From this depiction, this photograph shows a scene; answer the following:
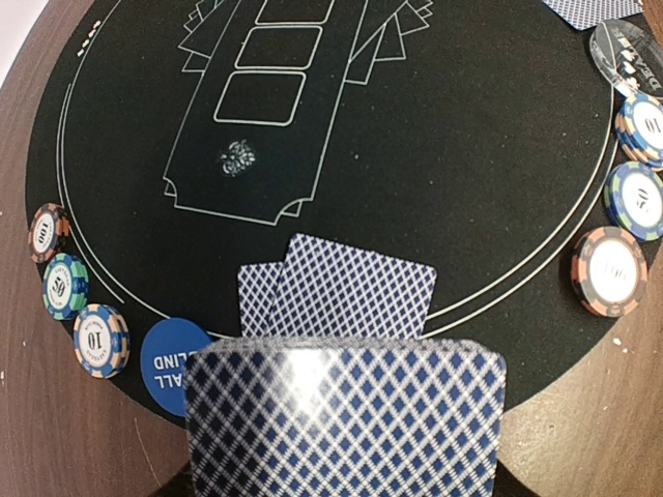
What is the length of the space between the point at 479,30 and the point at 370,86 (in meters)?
0.074

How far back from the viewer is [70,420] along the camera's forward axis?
0.164 metres

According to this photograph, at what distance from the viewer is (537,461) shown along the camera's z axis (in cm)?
12.4

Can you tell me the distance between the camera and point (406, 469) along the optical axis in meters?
0.057

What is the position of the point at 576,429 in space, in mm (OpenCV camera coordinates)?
(109, 78, 122)

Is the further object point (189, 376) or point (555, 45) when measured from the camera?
point (555, 45)

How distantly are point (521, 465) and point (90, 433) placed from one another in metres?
0.241

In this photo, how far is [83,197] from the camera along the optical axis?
17.9cm

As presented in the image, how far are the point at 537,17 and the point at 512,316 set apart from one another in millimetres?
173

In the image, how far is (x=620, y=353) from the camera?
12.4 cm

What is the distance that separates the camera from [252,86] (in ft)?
0.551

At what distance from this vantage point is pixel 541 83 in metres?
0.143

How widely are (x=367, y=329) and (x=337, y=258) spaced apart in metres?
0.032

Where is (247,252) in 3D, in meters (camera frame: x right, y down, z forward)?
(-0.043, -0.003, 0.155)

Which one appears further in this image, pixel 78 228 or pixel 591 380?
pixel 78 228

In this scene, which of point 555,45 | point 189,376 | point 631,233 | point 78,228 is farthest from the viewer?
point 78,228

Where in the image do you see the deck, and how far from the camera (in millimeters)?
(348,414), 60 millimeters

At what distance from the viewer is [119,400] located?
0.522 feet

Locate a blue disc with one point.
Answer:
(176,356)
